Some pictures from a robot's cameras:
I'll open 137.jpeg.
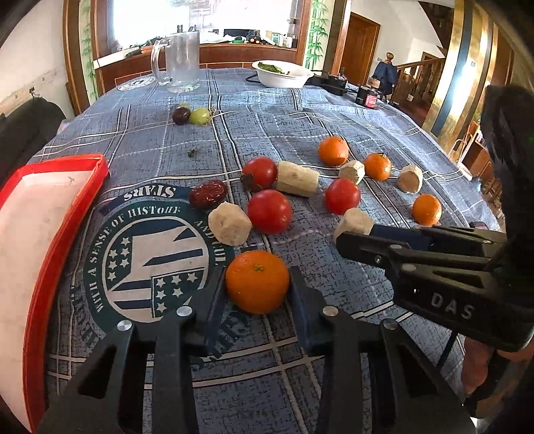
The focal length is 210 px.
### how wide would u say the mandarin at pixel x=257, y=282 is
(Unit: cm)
Just about 3.4 cm.

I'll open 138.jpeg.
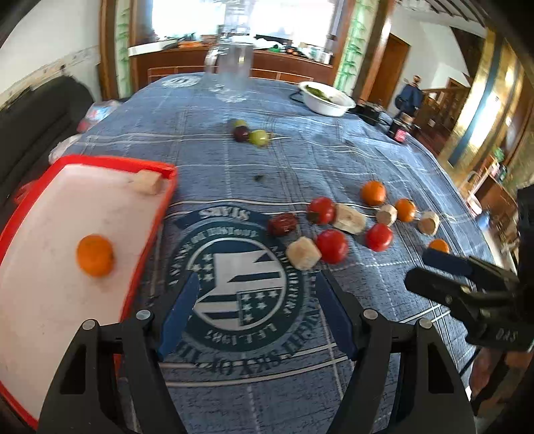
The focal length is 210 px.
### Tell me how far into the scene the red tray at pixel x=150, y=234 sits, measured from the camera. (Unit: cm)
Roughly 14.2 cm from the viewpoint.

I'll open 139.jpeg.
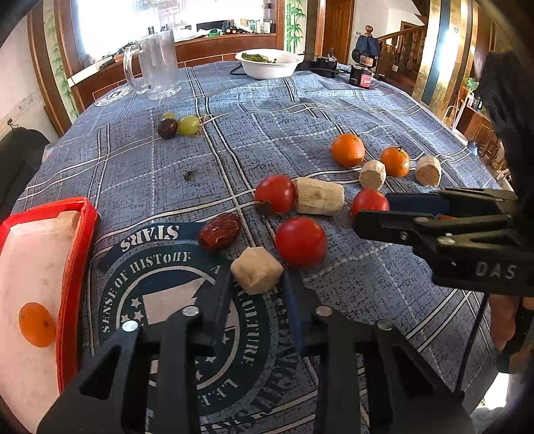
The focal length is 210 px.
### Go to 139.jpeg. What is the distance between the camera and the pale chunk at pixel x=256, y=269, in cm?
Estimated at 10.7 cm.

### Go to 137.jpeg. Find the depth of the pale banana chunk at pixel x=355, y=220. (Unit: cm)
Around 13.3 cm.

